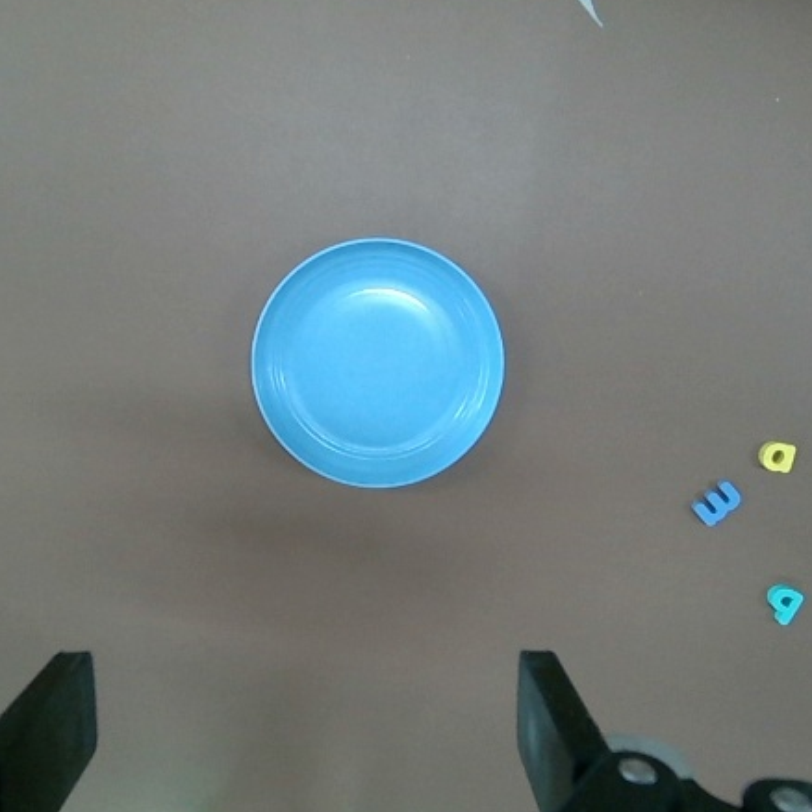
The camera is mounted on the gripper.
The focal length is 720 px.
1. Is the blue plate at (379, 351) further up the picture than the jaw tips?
yes
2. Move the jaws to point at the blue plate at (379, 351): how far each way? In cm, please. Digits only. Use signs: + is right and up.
+2.9, +6.1
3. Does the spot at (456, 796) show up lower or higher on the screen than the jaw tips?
lower
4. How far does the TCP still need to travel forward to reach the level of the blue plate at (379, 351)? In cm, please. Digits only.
42.1
